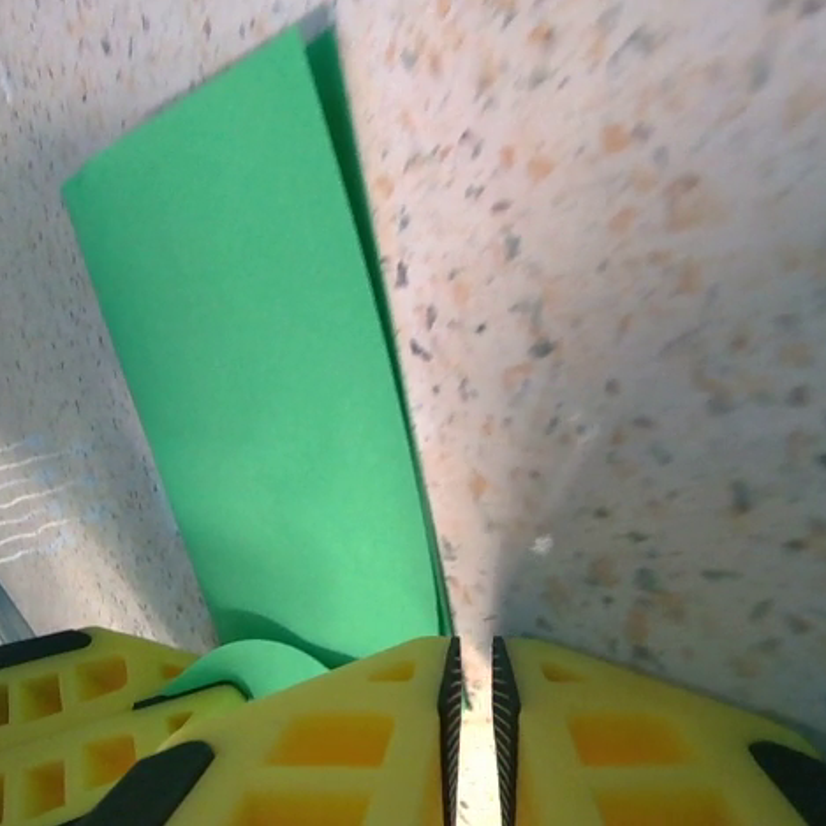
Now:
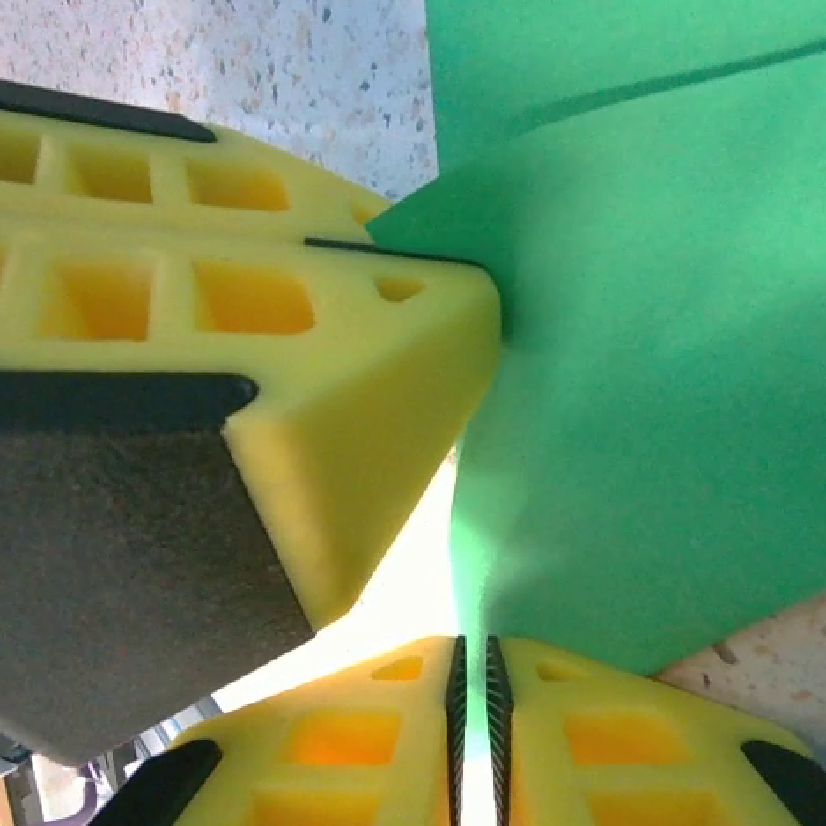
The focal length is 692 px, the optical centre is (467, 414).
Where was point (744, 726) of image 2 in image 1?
on the gripper
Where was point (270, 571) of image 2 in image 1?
out of view
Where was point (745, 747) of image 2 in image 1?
on the gripper
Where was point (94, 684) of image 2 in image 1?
out of view
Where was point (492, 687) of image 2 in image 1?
on the gripper
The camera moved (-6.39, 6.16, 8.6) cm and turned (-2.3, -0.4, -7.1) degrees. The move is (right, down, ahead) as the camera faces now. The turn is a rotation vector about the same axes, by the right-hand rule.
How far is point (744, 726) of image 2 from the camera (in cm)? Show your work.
In image 1: it moves with the camera, so can't triangulate
Depth by eye ~ 6.4 cm
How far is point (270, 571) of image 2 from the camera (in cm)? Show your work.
In image 1: out of view, so can't triangulate
Depth by eye ~ 6.1 cm
